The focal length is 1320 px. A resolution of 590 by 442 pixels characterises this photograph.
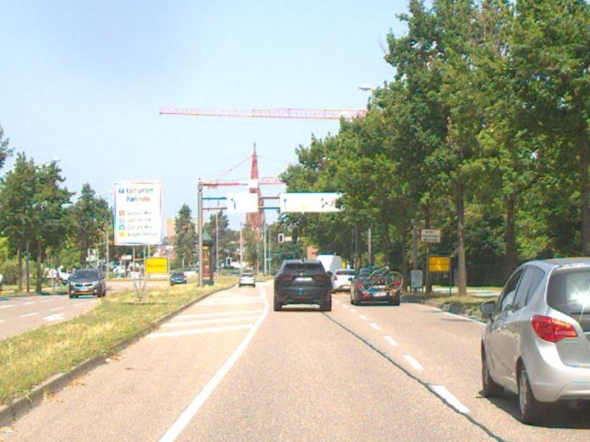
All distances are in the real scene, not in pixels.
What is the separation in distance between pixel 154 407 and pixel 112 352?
7379mm

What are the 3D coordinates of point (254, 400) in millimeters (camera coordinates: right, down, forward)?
(-445, 1921, 14830)

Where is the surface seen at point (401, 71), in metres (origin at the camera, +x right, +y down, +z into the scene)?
(4.21, -5.62, 52.30)

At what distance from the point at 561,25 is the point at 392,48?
21.8 m

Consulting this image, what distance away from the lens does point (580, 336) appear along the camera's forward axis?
11.9 metres

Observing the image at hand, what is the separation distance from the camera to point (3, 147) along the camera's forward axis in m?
73.6

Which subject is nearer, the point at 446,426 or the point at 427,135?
the point at 446,426

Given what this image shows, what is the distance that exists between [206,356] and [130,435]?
32.1ft

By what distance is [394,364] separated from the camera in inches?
793

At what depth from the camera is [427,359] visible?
69.1ft

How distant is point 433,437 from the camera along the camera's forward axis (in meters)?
11.7

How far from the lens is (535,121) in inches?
1348

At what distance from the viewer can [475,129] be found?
41229 millimetres

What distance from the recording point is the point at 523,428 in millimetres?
12306

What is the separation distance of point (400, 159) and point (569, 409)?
145 feet

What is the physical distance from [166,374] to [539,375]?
709cm

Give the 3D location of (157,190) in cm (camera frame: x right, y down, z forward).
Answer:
(-462, -96, 4506)

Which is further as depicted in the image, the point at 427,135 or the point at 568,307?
the point at 427,135

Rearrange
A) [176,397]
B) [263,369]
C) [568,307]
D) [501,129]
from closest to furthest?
1. [568,307]
2. [176,397]
3. [263,369]
4. [501,129]

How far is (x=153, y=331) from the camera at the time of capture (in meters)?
29.0

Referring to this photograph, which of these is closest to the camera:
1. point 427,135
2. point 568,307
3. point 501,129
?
point 568,307

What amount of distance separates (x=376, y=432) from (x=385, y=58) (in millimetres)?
42056

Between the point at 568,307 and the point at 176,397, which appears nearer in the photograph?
the point at 568,307
